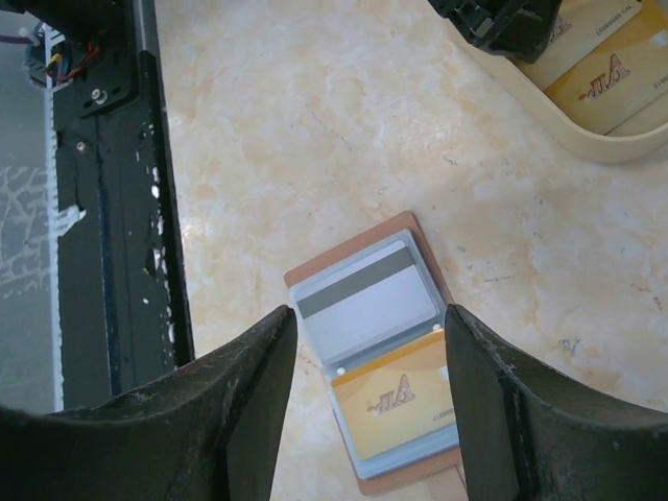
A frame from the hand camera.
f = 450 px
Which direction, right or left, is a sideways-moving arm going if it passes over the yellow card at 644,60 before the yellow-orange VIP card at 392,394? left
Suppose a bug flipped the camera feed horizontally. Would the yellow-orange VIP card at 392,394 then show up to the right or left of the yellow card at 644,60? right
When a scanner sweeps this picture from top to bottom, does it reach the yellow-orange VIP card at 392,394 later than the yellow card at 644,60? yes
